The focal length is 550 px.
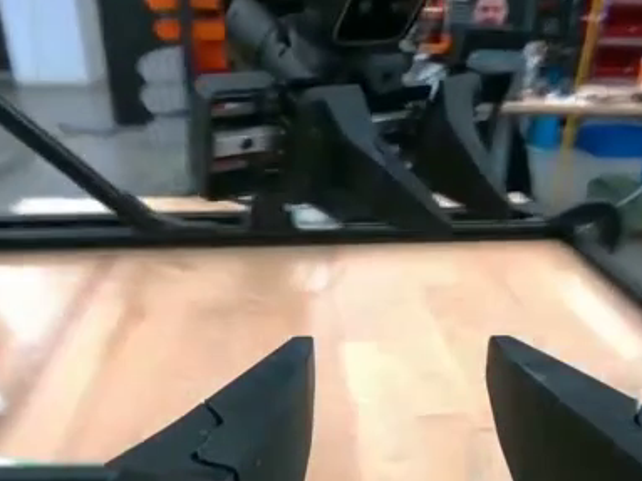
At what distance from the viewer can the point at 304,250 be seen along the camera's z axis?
25.40 inches

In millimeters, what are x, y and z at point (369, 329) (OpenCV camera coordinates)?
(45, 81, 489)

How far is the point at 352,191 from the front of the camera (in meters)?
0.24

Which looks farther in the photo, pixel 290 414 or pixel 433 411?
pixel 433 411

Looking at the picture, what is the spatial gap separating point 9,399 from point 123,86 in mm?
3722

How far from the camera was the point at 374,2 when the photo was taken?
248 millimetres

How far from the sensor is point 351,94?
23.7cm

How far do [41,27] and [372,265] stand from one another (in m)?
4.73

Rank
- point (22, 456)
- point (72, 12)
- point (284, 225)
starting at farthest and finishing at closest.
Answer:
1. point (72, 12)
2. point (284, 225)
3. point (22, 456)

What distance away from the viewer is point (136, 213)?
0.64 m

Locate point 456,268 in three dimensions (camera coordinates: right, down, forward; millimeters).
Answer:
(154, 33, 603)

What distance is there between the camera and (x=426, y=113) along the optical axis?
27.5 cm

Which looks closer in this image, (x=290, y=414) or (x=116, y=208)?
(x=290, y=414)

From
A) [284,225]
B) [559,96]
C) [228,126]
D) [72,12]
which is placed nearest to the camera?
[228,126]

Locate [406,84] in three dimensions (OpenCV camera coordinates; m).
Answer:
(0.044, -0.079, 0.276)

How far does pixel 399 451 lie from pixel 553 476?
0.30m

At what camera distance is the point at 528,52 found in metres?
2.16

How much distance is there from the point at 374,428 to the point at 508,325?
0.19 meters

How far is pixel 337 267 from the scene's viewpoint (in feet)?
1.99

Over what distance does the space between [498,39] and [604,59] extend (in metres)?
1.74

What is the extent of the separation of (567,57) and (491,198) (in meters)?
3.02

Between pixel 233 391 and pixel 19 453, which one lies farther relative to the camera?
pixel 19 453

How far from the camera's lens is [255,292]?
552 millimetres
